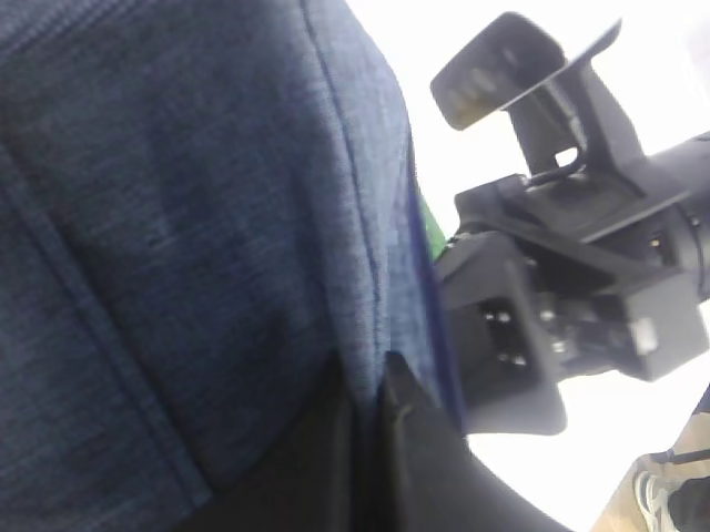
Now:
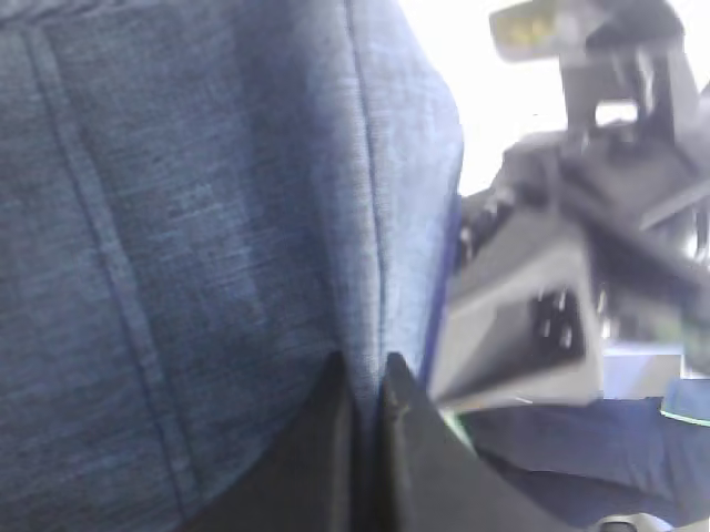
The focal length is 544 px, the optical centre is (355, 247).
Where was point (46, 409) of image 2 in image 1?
out of view
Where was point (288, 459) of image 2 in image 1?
on the gripper
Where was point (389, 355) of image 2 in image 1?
moved
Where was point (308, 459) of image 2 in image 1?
on the gripper
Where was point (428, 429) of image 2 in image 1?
on the gripper
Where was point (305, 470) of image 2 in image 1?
on the gripper
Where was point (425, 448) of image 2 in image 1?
on the gripper
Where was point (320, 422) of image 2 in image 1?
on the gripper
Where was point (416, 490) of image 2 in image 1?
on the gripper
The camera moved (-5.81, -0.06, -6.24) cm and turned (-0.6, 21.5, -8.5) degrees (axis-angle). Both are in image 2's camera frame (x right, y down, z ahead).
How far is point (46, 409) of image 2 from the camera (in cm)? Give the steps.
Match in image 1: out of view, so can't triangulate
Depth by eye ≈ 12.3 cm
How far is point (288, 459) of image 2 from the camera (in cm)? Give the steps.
Match in image 1: it moves with the camera, so can't triangulate
Depth by eye ≈ 7.7 cm
